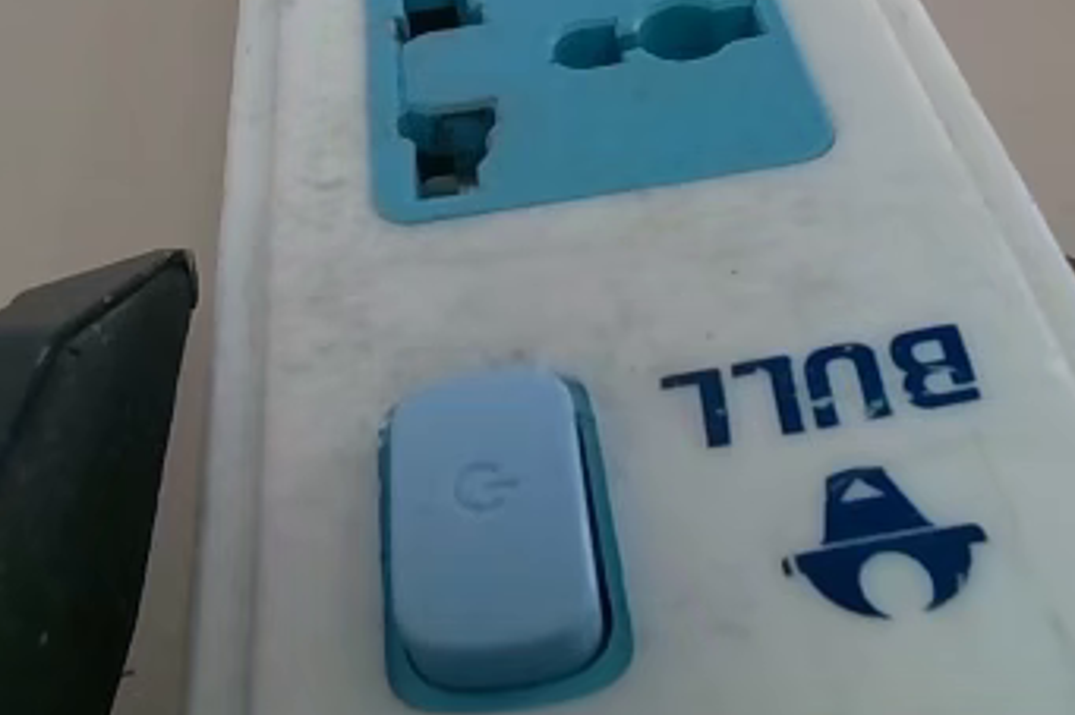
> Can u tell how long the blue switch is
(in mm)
18
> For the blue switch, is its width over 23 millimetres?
no
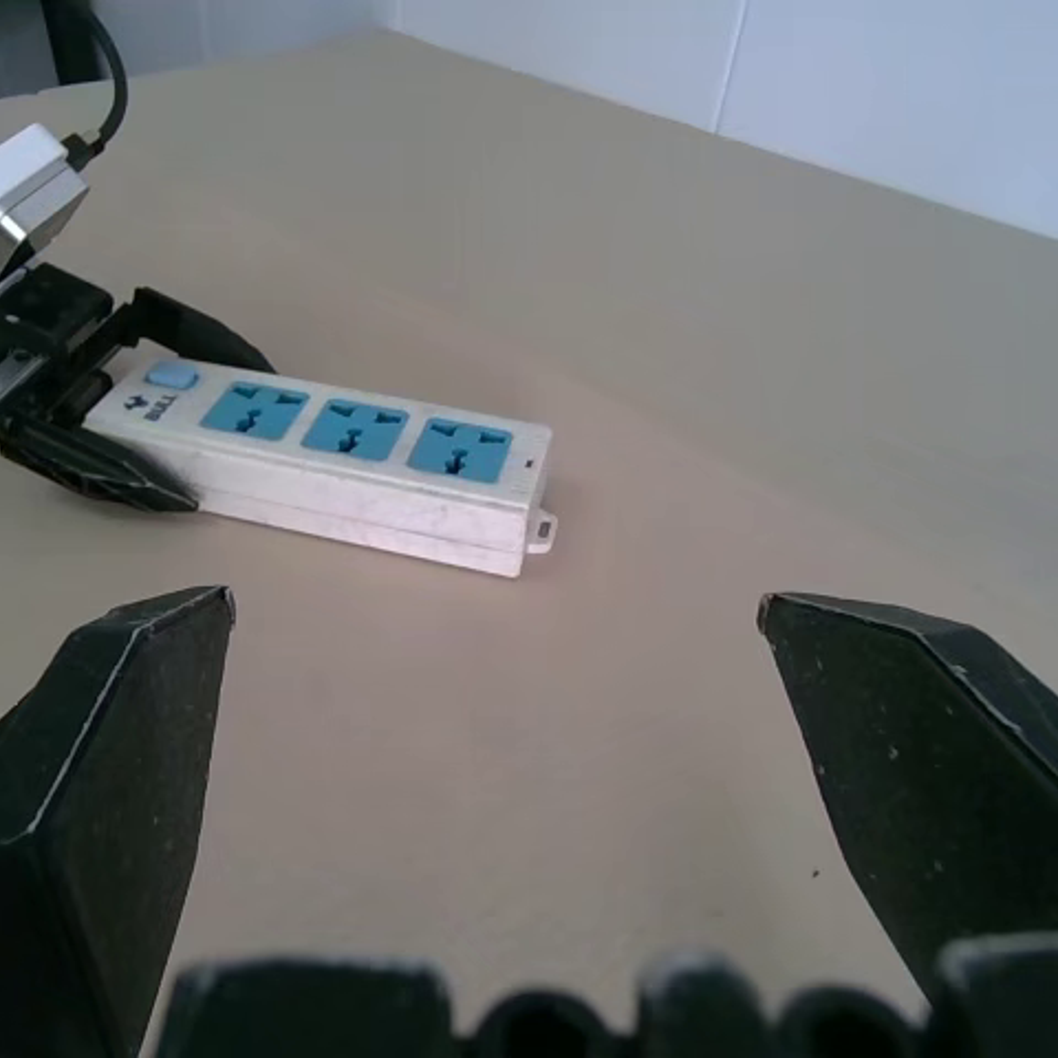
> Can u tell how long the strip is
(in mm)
173
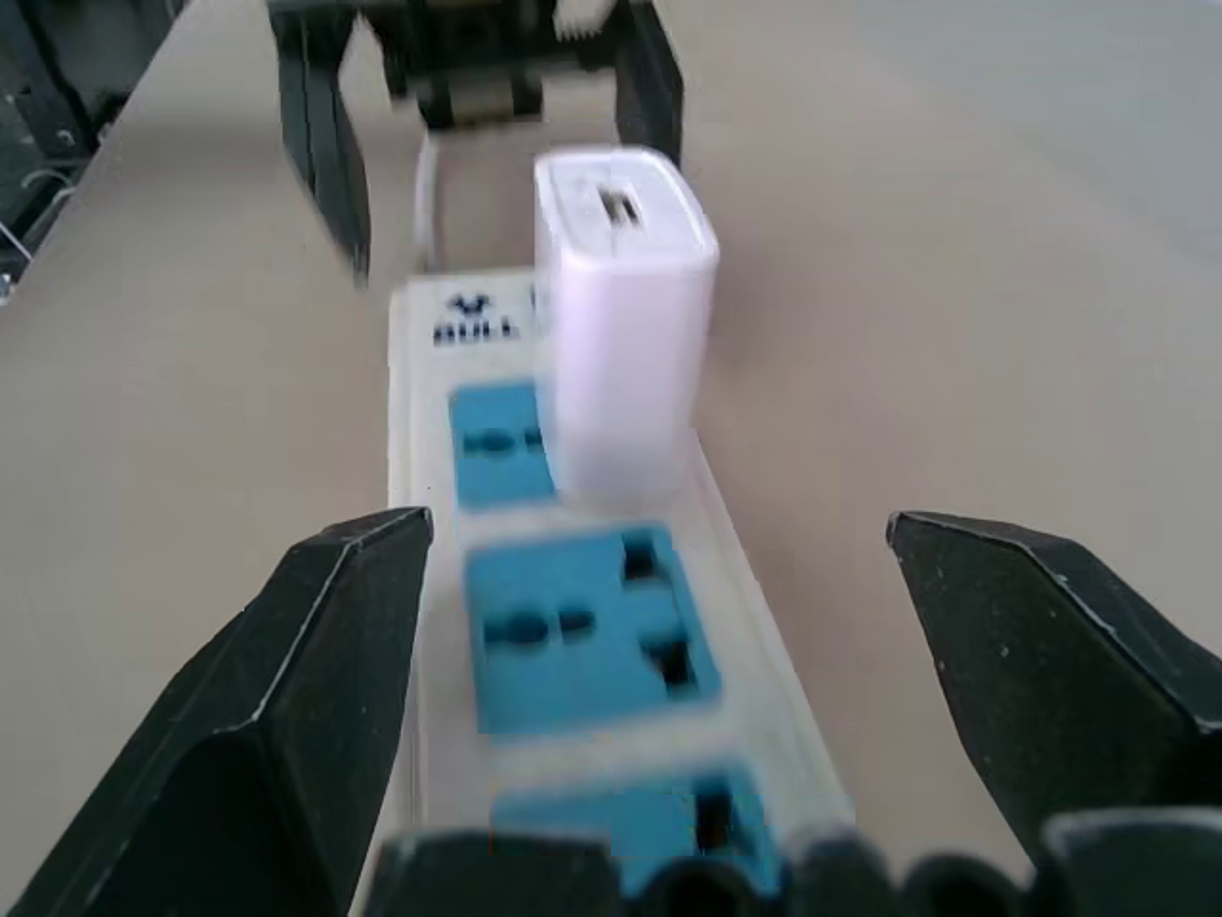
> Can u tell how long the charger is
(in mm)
62
